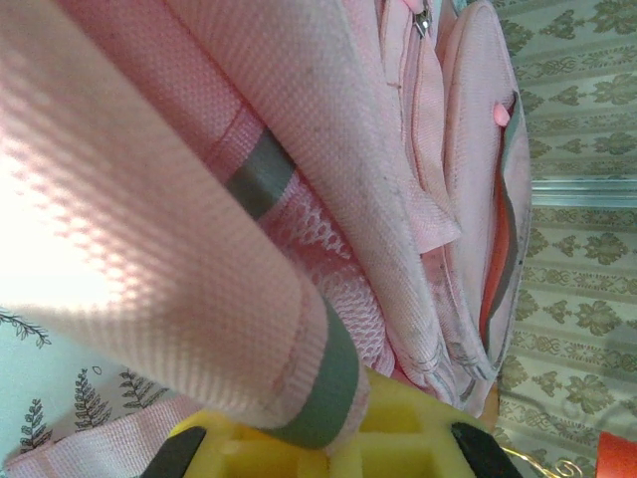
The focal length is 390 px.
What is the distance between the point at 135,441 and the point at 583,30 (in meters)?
0.643

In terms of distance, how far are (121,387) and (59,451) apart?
0.031 m

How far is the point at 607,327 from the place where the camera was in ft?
2.330

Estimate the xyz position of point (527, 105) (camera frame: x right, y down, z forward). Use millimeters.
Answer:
(346, -227, 649)

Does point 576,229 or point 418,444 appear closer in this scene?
point 418,444

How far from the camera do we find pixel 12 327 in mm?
138

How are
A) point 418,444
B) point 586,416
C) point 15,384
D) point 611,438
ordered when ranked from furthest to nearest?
point 586,416 > point 611,438 > point 15,384 > point 418,444

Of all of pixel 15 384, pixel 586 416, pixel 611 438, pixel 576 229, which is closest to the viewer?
pixel 15 384

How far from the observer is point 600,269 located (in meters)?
0.754

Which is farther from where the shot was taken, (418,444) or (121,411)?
(121,411)

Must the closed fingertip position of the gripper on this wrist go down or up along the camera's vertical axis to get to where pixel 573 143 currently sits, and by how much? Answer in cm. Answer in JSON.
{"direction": "up", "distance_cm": 21.0}

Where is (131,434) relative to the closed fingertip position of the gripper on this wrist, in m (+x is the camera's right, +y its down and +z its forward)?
(-0.079, 0.045, 0.063)

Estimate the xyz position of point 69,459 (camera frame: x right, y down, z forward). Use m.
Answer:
(-0.098, 0.085, 0.149)

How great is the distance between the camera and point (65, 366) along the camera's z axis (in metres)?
0.153

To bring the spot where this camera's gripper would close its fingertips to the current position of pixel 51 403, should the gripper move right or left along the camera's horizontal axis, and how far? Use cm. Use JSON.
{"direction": "left", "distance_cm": 10.8}

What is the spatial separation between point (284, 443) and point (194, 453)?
13mm

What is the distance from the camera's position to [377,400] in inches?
2.81

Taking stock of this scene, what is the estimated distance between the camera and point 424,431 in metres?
0.062

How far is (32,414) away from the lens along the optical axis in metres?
0.145

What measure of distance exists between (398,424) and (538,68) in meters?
0.654

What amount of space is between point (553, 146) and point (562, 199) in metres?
0.158

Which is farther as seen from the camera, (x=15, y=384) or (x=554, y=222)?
(x=554, y=222)

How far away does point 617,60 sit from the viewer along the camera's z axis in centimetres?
52.5

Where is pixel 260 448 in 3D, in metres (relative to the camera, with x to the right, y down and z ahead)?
(-0.009, 0.032, 0.059)

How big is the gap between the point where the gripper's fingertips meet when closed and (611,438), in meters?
0.598

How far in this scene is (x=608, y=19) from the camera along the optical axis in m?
0.477

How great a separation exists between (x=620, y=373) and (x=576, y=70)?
1.701ft
